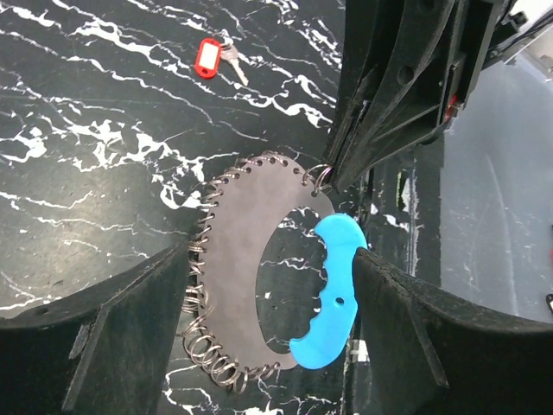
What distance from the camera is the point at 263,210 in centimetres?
25.6

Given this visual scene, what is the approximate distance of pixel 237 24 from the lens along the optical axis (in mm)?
387

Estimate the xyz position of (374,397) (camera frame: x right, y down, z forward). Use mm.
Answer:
(106, 190, 341)

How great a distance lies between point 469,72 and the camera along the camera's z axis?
7.57 inches

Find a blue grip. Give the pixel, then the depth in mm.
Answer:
(335,294), 227 mm

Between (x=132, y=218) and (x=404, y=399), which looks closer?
(x=404, y=399)

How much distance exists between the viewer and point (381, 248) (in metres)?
0.396

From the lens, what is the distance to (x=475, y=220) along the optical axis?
0.496 meters

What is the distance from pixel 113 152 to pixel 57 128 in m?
0.045

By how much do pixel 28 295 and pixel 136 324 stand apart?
0.191 metres

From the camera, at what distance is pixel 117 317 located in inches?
3.29

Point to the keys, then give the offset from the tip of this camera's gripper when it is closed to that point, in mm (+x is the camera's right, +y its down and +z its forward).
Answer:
[210,59], offset (-61, -176, 203)

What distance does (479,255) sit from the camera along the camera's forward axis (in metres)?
0.479

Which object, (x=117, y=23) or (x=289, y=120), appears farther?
(x=289, y=120)

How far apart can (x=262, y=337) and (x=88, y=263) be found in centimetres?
15.4

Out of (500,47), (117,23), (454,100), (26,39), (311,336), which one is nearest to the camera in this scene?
(454,100)

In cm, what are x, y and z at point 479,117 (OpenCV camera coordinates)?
(36.3, -16.1, 58.3)

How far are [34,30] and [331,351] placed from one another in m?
0.350

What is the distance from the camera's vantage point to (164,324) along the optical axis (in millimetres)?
118
